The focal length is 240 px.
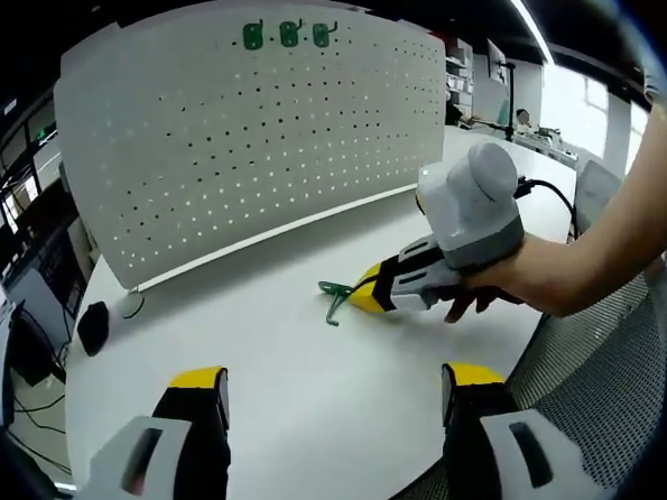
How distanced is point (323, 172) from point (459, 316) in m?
0.295

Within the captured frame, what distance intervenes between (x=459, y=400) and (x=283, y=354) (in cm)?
17.9

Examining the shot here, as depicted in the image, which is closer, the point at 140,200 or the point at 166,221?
the point at 140,200

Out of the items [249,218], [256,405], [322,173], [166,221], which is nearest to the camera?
[256,405]

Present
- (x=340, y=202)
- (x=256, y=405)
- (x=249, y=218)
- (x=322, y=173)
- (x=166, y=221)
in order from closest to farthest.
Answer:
1. (x=256, y=405)
2. (x=166, y=221)
3. (x=249, y=218)
4. (x=322, y=173)
5. (x=340, y=202)

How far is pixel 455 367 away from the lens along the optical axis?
0.307ft

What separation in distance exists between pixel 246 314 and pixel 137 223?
20.7cm

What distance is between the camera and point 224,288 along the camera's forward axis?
0.950 feet

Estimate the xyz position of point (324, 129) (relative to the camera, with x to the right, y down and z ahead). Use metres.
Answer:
(-0.014, -0.187, 0.336)

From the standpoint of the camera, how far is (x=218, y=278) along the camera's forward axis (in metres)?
0.307

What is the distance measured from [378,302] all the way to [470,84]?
4.828 m

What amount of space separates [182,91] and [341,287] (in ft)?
1.042

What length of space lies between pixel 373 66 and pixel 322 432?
492 mm

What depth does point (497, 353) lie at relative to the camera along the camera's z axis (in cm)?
18.4

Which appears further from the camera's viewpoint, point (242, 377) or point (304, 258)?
point (304, 258)

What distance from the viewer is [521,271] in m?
0.125

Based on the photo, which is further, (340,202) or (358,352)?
(340,202)

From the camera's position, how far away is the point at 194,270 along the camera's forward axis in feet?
1.060

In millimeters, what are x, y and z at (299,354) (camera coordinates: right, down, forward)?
(-33, 101, 212)

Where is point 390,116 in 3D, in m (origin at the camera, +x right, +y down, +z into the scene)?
(0.106, -0.249, 0.382)

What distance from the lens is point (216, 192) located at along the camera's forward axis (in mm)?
299

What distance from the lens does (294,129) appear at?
31.2cm

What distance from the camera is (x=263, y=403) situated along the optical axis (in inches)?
6.73
